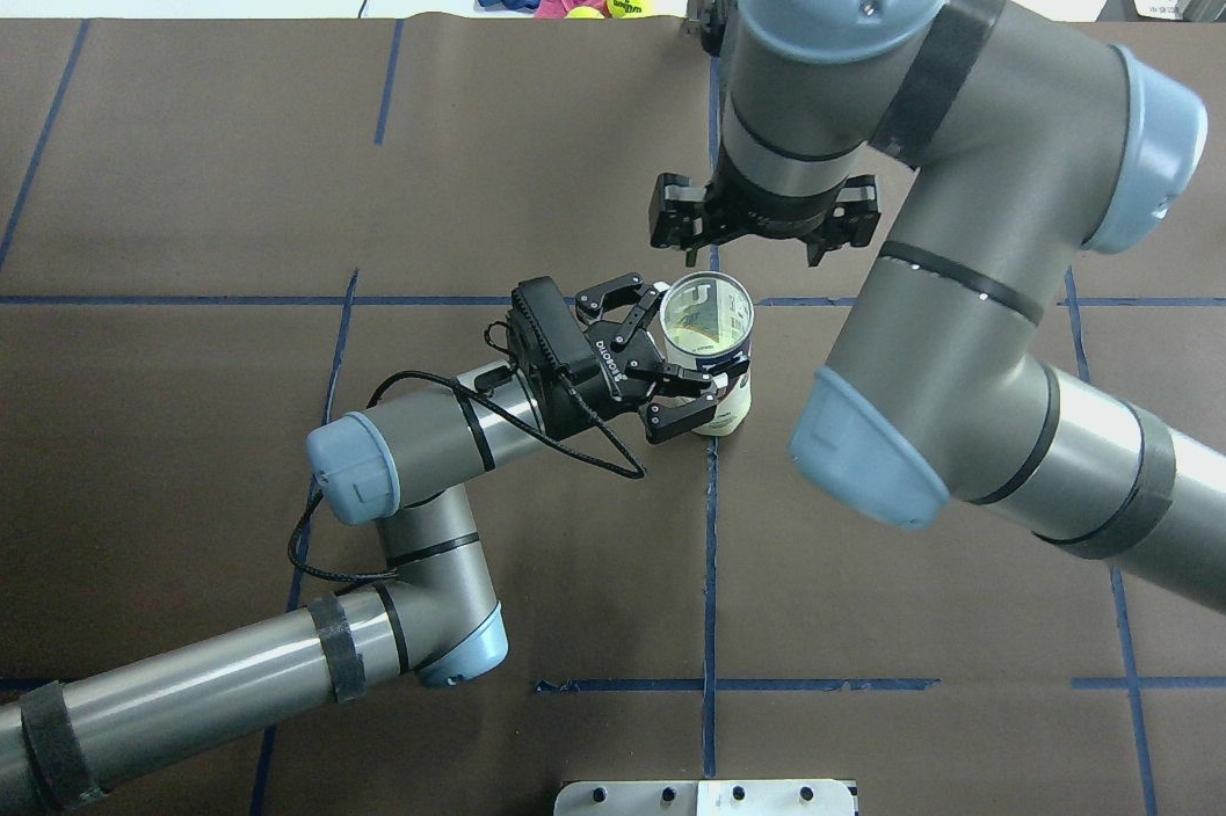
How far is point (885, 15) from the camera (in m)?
0.299
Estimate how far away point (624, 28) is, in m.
1.032
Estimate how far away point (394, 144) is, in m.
0.967
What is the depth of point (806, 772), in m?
0.726
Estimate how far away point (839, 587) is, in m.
0.789
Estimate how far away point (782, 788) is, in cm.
71.1
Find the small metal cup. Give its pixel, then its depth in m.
(1198, 0), 1.076 m
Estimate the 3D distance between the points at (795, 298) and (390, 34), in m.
0.625
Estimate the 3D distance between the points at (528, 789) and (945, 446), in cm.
57.7
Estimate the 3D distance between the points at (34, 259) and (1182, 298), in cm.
127.5
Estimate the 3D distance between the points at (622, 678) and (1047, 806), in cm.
39.9
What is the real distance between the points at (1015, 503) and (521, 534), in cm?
56.2
